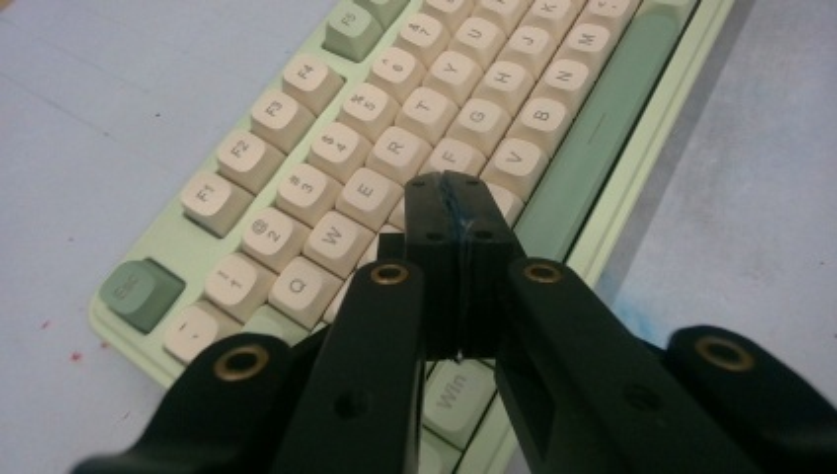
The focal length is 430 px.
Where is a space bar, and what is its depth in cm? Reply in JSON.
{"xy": [549, 222], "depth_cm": 13.1}
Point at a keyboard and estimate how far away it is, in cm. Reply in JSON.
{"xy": [524, 93], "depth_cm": 15.2}
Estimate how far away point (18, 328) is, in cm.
17.8
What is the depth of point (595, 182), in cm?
13.4
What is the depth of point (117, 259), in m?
0.185
